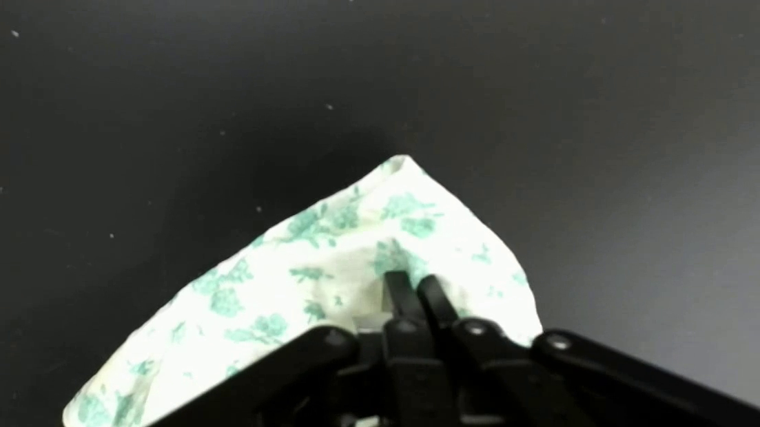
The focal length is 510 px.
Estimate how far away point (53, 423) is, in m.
0.229
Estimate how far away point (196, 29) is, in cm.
16.4
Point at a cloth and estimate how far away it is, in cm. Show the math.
Pixel: (299, 283)
Opposite edges: (77, 393), (497, 237)
Span in pixels = sqrt((497 - 77)^2 + (393 - 237)^2) = 448 px
Actual span ≈ 17.4 cm
Depth = focal length * actual span / span in pixels = 510 * 17.4 / 448 = 19.8 cm
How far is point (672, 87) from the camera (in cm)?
18.5
